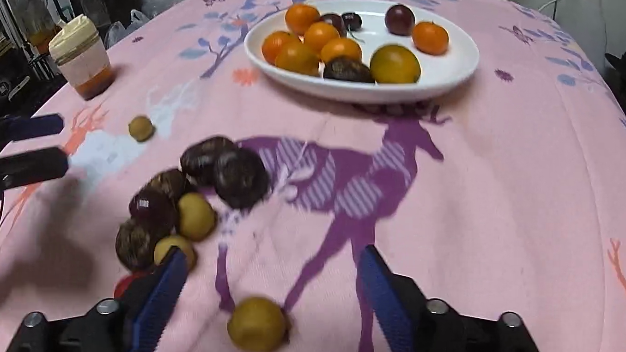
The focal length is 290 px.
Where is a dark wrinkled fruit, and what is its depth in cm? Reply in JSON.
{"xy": [242, 180], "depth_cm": 17.6}
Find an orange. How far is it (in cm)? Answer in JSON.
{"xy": [429, 37], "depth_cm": 24.8}
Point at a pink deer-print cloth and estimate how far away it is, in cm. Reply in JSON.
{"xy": [501, 193], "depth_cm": 14.6}
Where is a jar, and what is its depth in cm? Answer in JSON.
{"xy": [78, 51], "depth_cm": 30.4}
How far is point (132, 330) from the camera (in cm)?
6.3
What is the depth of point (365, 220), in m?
0.160
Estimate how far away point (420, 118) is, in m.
0.205
